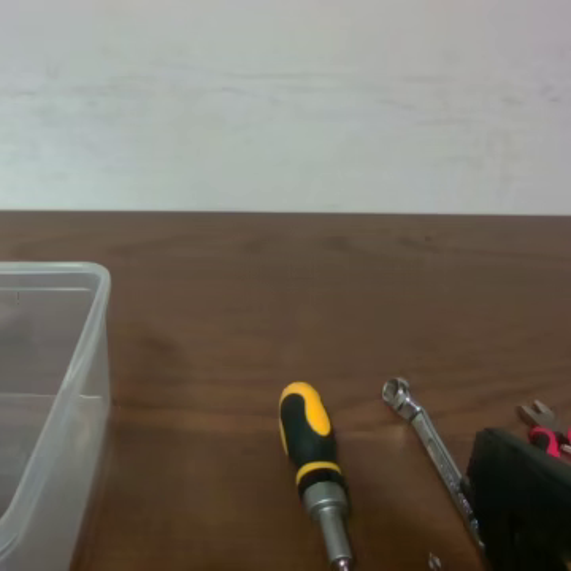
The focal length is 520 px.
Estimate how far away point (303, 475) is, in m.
0.270
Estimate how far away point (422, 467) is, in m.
0.297
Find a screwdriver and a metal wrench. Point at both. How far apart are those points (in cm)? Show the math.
Screwdriver: at (305, 422), depth ~ 28.8 cm
Metal wrench: at (397, 395), depth ~ 33.9 cm
Gap across the image ~ 6.9 cm
Depth gap = 33.9 - 28.8 = 5.1 cm
Total distance = sqrt(gap across the image**2 + depth gap**2) = sqrt(6.9**2 + 5.1**2) = 8.6 cm
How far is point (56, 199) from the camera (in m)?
0.624
